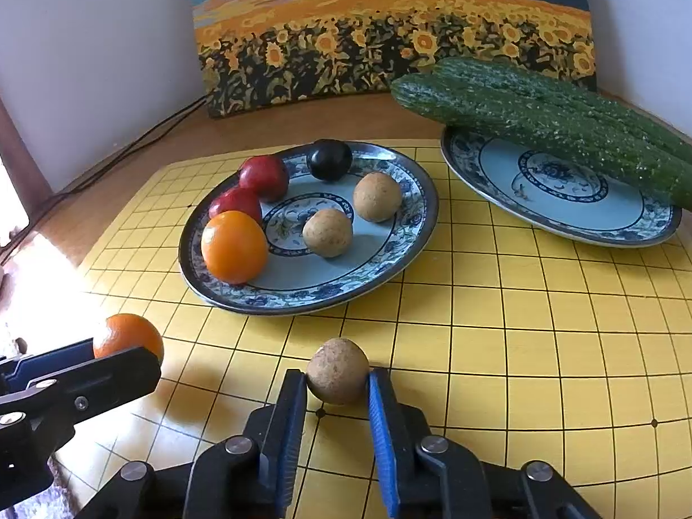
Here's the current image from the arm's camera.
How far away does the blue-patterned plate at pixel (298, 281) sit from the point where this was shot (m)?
0.166 metres
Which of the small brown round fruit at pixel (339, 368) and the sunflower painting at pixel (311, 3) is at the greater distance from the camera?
the sunflower painting
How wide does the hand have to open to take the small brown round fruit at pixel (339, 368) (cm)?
2.1 centimetres
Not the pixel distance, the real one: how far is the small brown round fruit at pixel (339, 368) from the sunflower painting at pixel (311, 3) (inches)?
15.6 inches
